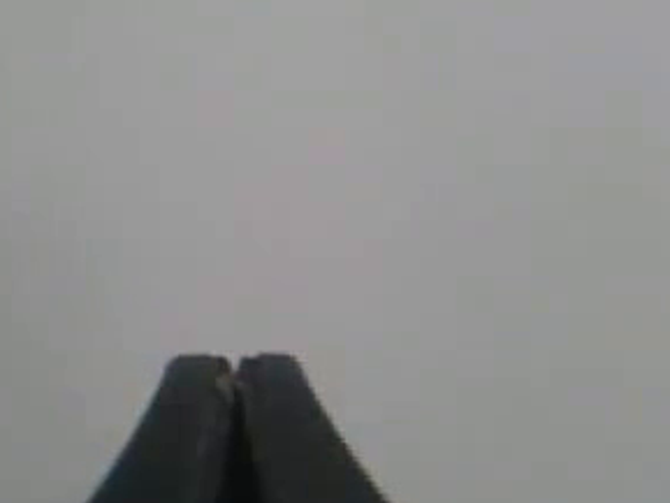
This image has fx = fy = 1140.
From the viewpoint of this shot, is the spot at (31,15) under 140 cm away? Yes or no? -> yes
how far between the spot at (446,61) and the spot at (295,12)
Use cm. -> 9.2 cm
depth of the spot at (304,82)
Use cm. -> 66.7 cm
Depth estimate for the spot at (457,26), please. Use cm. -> 65.7 cm
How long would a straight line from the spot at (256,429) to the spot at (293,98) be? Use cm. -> 57.5 cm
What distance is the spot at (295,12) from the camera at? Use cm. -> 66.0 cm
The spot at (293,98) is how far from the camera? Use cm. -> 66.9 cm
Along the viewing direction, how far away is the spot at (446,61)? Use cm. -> 66.0 cm
